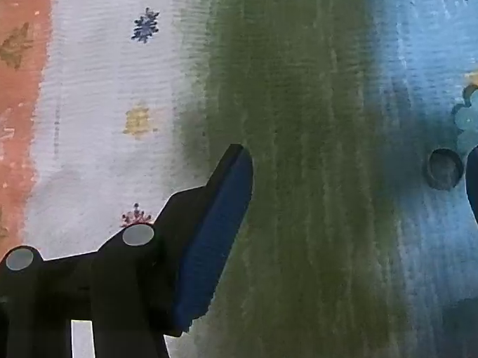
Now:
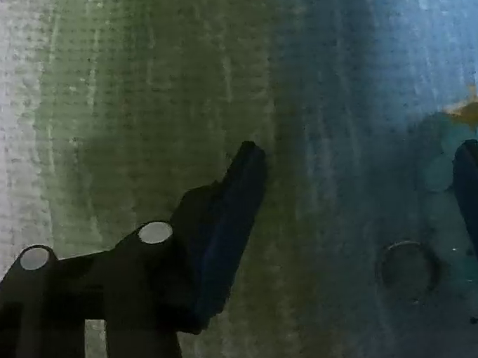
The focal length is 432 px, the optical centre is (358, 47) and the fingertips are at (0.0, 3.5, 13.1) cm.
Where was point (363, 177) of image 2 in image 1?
[415, 114]
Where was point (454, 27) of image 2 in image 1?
[467, 30]
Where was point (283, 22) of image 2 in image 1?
[367, 28]
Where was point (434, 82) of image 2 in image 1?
[457, 61]
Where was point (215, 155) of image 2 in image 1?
[327, 103]
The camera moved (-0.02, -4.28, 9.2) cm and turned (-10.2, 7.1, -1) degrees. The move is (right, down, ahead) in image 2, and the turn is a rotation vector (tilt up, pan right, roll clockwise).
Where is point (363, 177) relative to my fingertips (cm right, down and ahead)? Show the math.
In image 1: (415, 114)
Lens distortion: small
Without the rotation = (415, 114) rotated by (10.2, -7.1, 1) degrees = (360, 37)
Parallax in y = 37 - 177 = -140 px
Pixels from centre = 37 - 47 = -10 px
Depth = (focal length · move down - pixels from centre · move ahead) / parallax = (432 · (-4.28) - (-10) · 9.2) / (-140) = (-1848.96 - (-92)) / (-140) = -1756.96 / (-140) = 12.5 cm
Right of the camera = (x - centre x) · depth / focal length = (363 - 358) · 12.5 / 432 = 0.1 cm
Down from the camera = (y - centre y) · depth / focal length = (177 - 47) · 12.5 / 432 = 3.8 cm
From the fingertips = (right, down, depth) - fingertips = (0.1, 3.8, 12.5) - (0.0, 3.5, 13.1) = (0.1, 0.3, -0.6) cm
If I closed now, would that point be between the fingertips? yes
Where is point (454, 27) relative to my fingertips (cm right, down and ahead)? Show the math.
In image 1: (467, 30)
Lens distortion: small
Without the rotation = (467, 30) rotated by (10.2, -7.1, 1) degrees = (414, -46)
Parallax in y = -46 - 27 = -73 px
Pixels from centre = -46 - 47 = -93 px
Depth = (focal length · move down - pixels from centre · move ahead) / parallax = (432 · (-4.28) - (-93) · 9.2) / (-73) = (-1848.96 - (-855.6)) / (-73) = -993.36 / (-73) = 13.6 cm
Right of the camera = (x - centre x) · depth / focal length = (454 - 358) · 13.6 / 432 = 3.0 cm
Down from the camera = (y - centre y) · depth / focal length = (27 - 47) · 13.6 / 432 = -0.6 cm
From the fingertips = (right, down, depth) - fingertips = (3.0, -0.6, 13.6) - (0.0, 3.5, 13.1) = (3.0, -4.1, 0.5) cm
If I closed now, would that point be between the fingertips? no
